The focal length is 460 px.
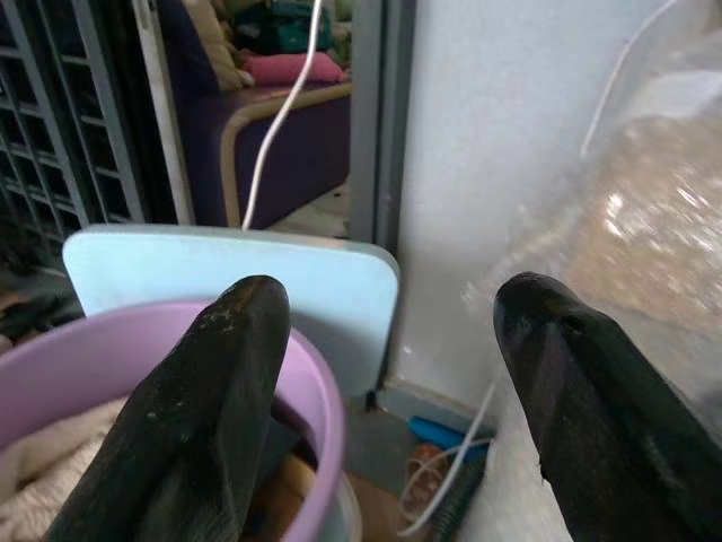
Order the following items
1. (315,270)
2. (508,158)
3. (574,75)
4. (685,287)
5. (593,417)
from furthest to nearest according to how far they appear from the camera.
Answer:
1. (508,158)
2. (574,75)
3. (315,270)
4. (685,287)
5. (593,417)

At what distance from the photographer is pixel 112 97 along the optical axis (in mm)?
1015

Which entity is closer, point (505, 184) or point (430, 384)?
point (505, 184)

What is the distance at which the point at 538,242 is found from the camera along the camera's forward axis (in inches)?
6.53

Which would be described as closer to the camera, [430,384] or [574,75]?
[574,75]

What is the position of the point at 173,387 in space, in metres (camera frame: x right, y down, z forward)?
(-0.026, 0.016, 0.063)

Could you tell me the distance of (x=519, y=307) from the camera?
9.5cm

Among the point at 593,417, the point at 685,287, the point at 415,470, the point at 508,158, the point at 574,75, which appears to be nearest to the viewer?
the point at 593,417

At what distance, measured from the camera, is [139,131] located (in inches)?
44.50

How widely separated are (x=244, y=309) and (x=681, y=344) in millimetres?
129

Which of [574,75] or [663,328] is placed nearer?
[663,328]

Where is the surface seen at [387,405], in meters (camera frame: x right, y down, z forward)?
(0.053, 0.298, 1.023)

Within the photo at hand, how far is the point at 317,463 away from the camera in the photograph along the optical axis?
1.261 ft

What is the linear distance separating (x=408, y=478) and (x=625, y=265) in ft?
2.777

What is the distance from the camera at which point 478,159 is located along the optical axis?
0.707 metres

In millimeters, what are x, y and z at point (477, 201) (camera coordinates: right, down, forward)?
(185, -115, 741)

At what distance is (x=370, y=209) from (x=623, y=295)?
663mm

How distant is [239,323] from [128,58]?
4.009 feet

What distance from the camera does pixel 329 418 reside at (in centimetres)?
32.7

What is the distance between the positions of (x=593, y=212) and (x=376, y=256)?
0.291 metres

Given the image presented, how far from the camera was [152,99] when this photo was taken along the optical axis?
1.148m

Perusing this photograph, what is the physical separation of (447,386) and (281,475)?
596 millimetres

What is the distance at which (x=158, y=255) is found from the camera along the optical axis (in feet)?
1.531
